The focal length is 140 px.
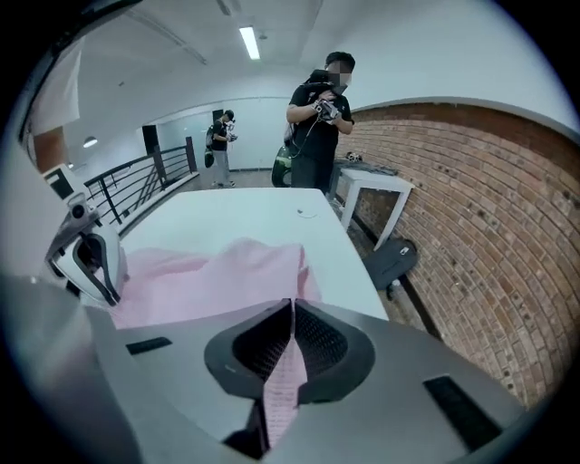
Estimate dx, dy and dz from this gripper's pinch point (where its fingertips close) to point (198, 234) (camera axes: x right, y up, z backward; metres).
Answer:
(-0.222, 0.054, -0.187)

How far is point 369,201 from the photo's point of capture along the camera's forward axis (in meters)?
1.485

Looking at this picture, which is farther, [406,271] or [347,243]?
[406,271]

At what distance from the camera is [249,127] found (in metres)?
3.150

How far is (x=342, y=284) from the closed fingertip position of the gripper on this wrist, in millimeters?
127

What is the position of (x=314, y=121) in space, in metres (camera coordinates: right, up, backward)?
(0.131, 0.712, -0.714)

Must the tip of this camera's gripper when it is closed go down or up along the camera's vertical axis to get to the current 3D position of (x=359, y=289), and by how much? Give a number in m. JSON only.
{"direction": "down", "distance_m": 0.033}

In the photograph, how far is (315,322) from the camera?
0.083 m

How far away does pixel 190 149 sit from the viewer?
8.909 ft

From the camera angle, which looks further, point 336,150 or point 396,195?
point 336,150

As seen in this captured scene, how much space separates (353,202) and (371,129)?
117.2 centimetres

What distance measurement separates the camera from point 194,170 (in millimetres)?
3114

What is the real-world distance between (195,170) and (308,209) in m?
4.249

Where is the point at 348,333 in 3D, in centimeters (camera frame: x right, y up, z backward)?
(3.0, -5.5, -6.3)

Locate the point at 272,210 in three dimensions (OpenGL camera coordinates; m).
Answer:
(-0.060, 0.068, -0.384)

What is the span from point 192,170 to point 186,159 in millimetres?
371

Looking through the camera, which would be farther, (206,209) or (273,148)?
(273,148)

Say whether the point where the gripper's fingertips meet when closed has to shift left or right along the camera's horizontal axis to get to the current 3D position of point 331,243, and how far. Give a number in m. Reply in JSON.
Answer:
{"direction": "right", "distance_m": 0.086}

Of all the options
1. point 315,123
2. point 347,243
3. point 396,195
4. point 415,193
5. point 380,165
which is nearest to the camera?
point 347,243

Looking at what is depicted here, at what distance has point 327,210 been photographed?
1.284ft

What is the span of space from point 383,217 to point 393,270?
58.5 centimetres

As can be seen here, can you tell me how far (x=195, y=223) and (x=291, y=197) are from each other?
31.2cm

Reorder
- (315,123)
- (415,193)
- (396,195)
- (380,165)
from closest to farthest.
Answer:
(315,123) → (415,193) → (396,195) → (380,165)

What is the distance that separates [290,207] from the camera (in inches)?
15.86

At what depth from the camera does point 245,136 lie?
3.286m

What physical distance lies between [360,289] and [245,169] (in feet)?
14.878

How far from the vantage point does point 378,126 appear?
44.39 inches
